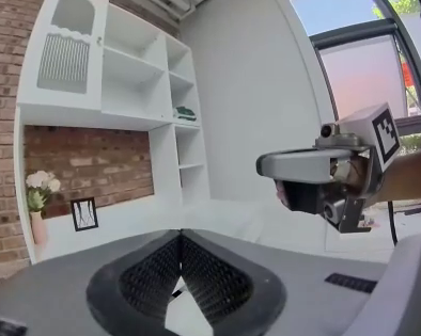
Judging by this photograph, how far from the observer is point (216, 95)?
53.43 inches

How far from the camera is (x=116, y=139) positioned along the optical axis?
2.930 feet

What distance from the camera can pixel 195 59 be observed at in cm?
142.6

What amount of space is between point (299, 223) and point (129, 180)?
1.21 m

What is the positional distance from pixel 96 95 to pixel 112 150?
45.2cm

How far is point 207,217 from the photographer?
2.578 ft

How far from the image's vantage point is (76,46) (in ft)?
1.31

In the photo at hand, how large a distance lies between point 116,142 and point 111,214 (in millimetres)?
450

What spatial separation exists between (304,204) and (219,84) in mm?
1375

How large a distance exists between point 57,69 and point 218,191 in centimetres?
135.1

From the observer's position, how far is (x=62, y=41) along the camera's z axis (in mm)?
348

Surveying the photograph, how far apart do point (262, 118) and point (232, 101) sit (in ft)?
0.95

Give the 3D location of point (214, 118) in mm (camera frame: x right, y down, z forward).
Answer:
(40, -441, 1387)

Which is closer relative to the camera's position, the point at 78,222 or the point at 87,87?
the point at 87,87

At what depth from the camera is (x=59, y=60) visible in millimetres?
356

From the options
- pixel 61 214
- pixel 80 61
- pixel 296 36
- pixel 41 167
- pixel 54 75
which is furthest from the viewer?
pixel 296 36

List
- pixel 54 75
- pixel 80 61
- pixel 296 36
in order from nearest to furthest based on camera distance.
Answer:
pixel 54 75 → pixel 80 61 → pixel 296 36

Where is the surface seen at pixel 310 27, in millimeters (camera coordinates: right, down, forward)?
(1032, -1290, 1124)

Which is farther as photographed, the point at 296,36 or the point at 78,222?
the point at 296,36

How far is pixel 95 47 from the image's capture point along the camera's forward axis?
0.47m

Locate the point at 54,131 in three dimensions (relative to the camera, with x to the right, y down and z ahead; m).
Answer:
(-0.787, -0.172, 0.579)

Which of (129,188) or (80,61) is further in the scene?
(129,188)

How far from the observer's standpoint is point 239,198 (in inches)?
52.30
